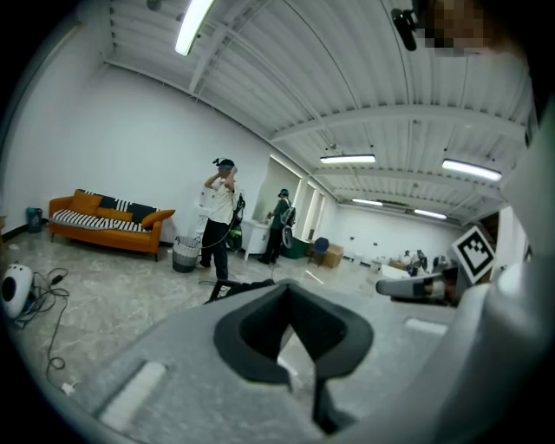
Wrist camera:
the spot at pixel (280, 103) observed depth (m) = 1.8
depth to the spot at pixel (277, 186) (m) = 3.6
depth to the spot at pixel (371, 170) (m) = 3.0
